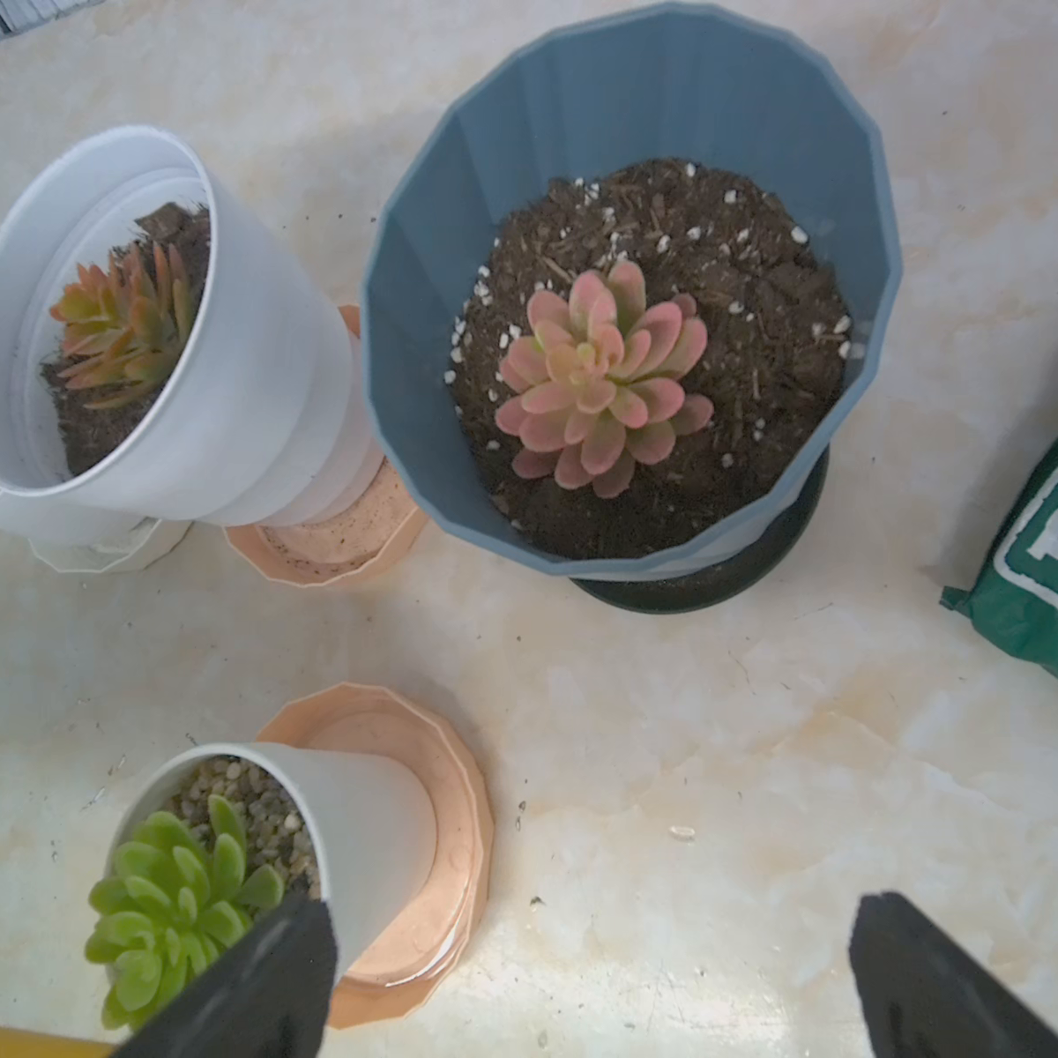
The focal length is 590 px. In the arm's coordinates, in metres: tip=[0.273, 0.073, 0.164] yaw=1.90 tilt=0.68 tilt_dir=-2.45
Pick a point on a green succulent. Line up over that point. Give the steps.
Green succulent: pixel (166, 903)
Spot straight below the gripper: (703, 764)
Offset right in the picture ~ -0.143 m
Offset up in the picture ~ -0.028 m
Picture right, in the arm's axes = (cos(yaw), sin(yaw)) = (cos(1.90), sin(1.90)) = (-0.323, 0.946)
Picture up, in the arm's axes = (-sin(yaw), cos(yaw)) = (-0.946, -0.323)
Move = offset right * picture right + offset up * picture up = -0.143 * (-0.323, 0.946) + (-0.028) * (-0.946, -0.323) = (0.073, -0.126) m
Target = tip + move = (0.273, 0.073) + (0.073, -0.126) = (0.346, -0.053) m
Distance to move = sqrt(0.073**2 + (-0.126)**2) = 0.146 m
Lined up before moving (within 0.02 m)? 0.146 >= 0.02, so no
